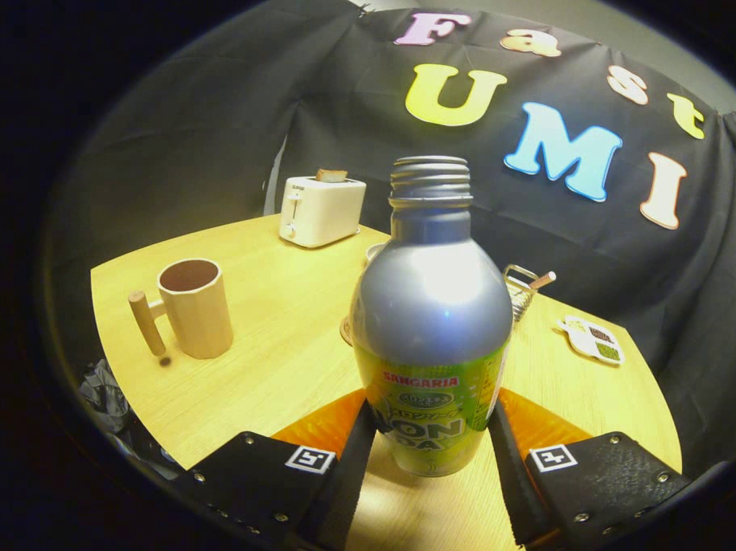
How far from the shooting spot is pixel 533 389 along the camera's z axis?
0.271m

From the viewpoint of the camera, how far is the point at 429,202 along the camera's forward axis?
0.255 feet

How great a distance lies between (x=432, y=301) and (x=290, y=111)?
51.12 inches

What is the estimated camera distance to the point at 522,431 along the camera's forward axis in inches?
3.00

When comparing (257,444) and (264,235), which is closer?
(257,444)

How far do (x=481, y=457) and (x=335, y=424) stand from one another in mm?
175

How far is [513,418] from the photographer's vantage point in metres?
0.089

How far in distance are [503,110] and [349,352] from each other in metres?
0.827

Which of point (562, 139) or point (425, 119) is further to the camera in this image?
point (425, 119)

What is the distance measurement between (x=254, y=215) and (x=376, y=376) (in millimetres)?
1228

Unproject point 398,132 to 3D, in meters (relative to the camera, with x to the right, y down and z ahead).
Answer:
(0.071, -0.552, 0.765)

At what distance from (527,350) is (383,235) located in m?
0.519

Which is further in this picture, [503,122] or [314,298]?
[503,122]

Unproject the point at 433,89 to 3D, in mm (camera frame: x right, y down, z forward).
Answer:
(160, -720, 649)

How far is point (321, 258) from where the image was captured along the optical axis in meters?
0.568

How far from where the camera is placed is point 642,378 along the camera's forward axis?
25.1cm

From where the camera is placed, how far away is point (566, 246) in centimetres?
57.8

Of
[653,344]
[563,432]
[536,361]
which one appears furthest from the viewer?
[653,344]

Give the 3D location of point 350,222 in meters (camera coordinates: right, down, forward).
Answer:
(-0.051, -0.160, 0.693)

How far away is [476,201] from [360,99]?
0.654 metres

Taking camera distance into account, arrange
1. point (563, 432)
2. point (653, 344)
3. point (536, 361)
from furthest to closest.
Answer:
point (653, 344), point (536, 361), point (563, 432)

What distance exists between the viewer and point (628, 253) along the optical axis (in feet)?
1.524

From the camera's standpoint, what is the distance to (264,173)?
105.0 cm
